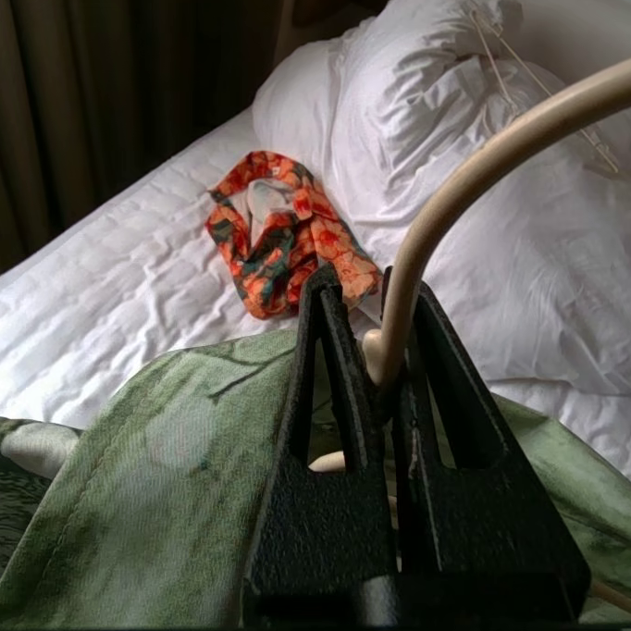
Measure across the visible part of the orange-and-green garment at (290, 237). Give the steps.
Real size ≈ 23.3 cm
Edges: (231, 277), (334, 208)
Size in pixels = √((334 − 231)² + (277 − 208)²) = 124 px
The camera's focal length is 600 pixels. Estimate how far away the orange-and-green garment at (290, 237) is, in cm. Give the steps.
Depth = focal length × real size / size in pixels = 600 × 23.3 / 124 = 112.7 cm
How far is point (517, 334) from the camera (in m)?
0.994
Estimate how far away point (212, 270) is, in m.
1.130
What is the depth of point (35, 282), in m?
1.036
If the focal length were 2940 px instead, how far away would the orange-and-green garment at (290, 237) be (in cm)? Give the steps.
Depth = focal length × real size / size in pixels = 2940 × 23.3 / 124 = 552.4 cm
